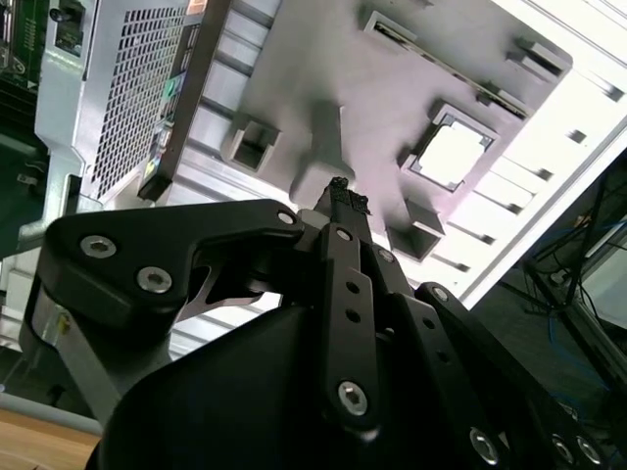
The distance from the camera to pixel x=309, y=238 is 12.2cm.
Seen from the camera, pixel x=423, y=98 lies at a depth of 31.4cm.
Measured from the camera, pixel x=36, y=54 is 29.2cm away.
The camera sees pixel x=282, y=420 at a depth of 6.2cm.
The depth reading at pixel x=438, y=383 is 7.4cm.
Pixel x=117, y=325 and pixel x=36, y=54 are 32.2cm apart.
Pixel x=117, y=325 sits 6.9cm from the camera.
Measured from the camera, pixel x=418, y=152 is 33.6cm away.
